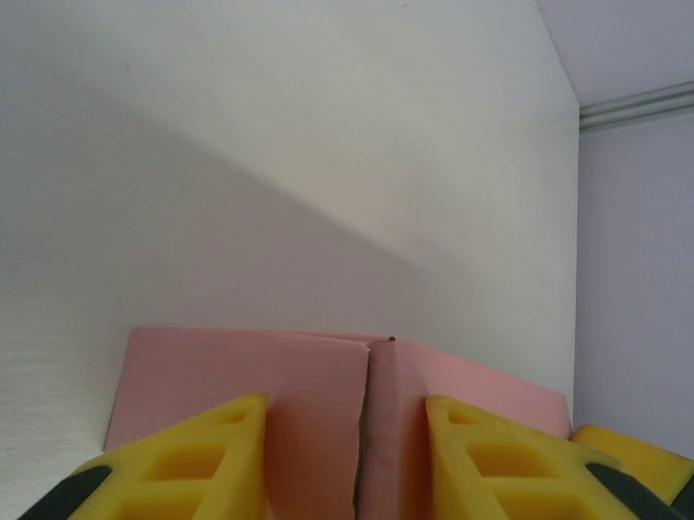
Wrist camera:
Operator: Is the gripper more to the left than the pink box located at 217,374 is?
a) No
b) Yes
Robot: a) No
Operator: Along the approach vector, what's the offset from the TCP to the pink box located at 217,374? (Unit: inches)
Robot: 0.6 in.
